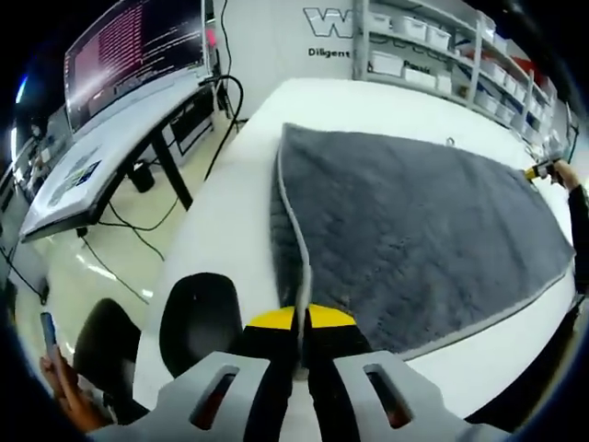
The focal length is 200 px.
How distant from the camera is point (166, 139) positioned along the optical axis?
149.6 cm

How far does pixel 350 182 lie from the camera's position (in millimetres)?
208

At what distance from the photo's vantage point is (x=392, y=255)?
151 millimetres

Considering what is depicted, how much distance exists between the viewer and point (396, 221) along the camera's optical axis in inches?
6.88

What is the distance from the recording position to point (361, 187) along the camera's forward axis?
203 millimetres

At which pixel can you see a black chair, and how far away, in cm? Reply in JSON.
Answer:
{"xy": [198, 318], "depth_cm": 9.8}

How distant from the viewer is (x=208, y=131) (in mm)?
2151

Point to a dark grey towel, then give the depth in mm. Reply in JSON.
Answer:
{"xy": [414, 230], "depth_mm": 165}

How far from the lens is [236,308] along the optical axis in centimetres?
11.7

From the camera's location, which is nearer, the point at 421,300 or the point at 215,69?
the point at 421,300

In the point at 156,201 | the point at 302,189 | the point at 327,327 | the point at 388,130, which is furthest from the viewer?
the point at 156,201

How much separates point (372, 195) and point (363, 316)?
0.413 feet

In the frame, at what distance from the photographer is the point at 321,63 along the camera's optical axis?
6.246 feet

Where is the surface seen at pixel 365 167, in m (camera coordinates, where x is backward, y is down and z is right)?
(-0.228, -0.067, 0.085)

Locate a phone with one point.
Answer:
[51,336]

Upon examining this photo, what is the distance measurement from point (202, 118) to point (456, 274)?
2.563 meters

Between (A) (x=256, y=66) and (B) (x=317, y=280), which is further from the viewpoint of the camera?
(A) (x=256, y=66)

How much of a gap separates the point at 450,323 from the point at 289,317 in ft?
0.428

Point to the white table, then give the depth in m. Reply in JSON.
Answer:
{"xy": [230, 212], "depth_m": 0.194}

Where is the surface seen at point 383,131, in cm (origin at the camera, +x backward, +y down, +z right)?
(-32.1, -17.1, 16.4)

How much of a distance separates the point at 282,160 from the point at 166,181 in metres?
1.938

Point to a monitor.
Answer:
[129, 46]
